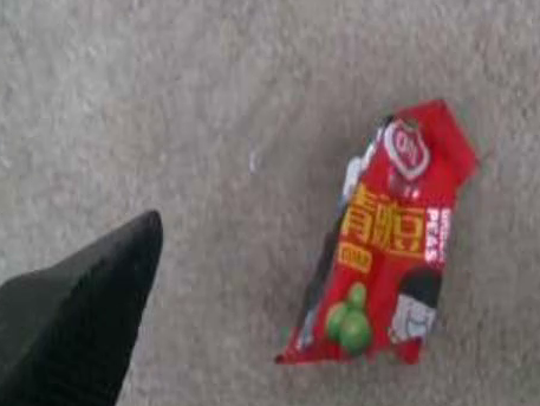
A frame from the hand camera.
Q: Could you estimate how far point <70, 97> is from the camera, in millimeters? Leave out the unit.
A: 180
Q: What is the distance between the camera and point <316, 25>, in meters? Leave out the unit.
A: 0.186
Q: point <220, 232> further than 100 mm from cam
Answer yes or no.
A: Yes
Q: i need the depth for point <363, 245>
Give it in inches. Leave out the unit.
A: 6.1
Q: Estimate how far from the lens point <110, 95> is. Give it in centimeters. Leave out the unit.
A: 18.1
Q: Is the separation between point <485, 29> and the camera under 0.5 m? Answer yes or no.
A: Yes
